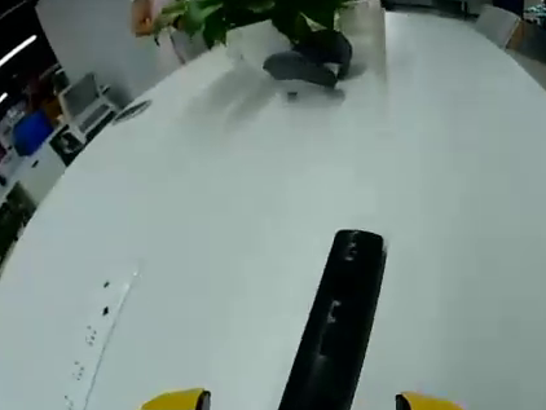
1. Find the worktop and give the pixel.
(500, 261)
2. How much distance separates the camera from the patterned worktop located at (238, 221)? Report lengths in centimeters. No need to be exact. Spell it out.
not in the image
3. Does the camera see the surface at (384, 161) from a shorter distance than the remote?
no
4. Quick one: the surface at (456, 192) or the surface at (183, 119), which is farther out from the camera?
the surface at (183, 119)
